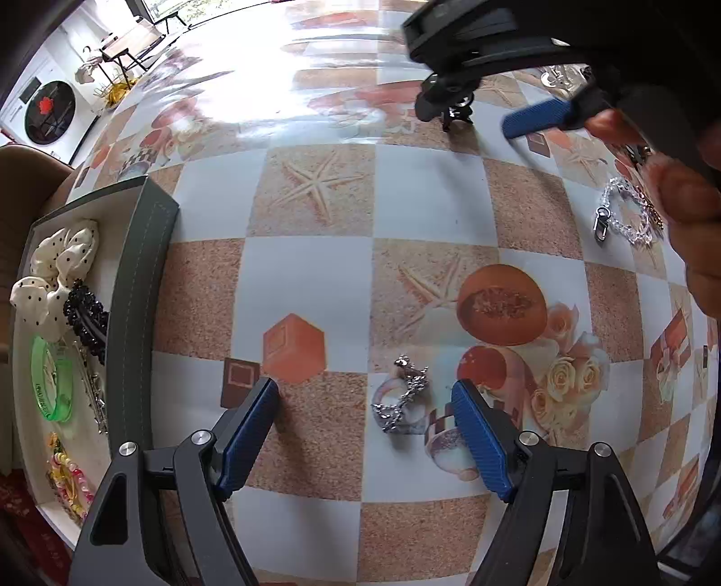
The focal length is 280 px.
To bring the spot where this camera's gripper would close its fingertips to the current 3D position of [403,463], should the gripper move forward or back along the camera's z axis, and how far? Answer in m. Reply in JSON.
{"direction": "back", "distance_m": 0.019}

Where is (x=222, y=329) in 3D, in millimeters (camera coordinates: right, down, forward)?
(-70, 11, 124)

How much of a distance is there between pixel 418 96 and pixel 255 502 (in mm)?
227

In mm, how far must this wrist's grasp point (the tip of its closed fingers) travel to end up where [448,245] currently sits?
78

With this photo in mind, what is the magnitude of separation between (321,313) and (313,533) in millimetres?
113

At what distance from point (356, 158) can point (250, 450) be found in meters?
0.150

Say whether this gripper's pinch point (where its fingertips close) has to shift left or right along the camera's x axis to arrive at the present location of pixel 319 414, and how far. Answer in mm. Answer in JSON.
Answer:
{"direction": "left", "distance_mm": 20}

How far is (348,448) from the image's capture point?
114mm

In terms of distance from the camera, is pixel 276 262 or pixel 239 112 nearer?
pixel 276 262

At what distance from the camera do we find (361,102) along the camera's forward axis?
152mm

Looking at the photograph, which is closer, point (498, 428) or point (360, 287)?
point (498, 428)

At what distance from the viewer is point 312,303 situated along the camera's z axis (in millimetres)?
126

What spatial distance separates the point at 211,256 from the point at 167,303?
3.7cm

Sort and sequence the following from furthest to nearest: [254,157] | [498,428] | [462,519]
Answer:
[254,157]
[462,519]
[498,428]

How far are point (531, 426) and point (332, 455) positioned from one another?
10.1 cm

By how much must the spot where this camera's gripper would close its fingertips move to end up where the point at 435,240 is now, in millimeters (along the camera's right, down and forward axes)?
(36, -68, 2)

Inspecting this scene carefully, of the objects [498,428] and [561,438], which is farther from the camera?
[561,438]

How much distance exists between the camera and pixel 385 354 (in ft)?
0.400

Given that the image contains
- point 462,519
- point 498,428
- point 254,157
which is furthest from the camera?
point 254,157

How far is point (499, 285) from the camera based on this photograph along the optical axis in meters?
0.128

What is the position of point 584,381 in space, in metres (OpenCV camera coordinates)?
(0.126, 0.042, 0.118)

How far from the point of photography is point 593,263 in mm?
131

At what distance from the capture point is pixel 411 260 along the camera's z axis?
130 mm

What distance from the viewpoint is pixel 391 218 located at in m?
0.134

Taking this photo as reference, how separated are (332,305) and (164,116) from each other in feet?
0.807

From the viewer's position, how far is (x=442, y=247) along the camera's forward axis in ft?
0.431

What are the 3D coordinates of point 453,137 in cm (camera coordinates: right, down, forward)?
(5.7, -10.8, 14.6)
